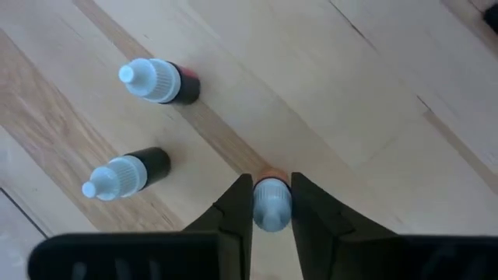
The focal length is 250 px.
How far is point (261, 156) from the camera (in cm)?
13.2
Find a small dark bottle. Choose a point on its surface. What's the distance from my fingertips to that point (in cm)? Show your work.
Where the fingertips would meet: at (274, 186), depth ≈ 11.0 cm
Small dark bottle: at (134, 170), depth ≈ 11.1 cm
Forward = object depth - fingertip depth = 11.1 - 11.0 = 0.1 cm
Right of the fingertips ≈ -6.2 cm
Down from the fingertips ≈ -0.7 cm
Total distance = √(forward² + right² + down²) = √(0.1² + (-6.2)² + (-0.7)²) = 6.2 cm
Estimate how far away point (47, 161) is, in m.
0.159
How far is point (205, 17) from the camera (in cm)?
13.3
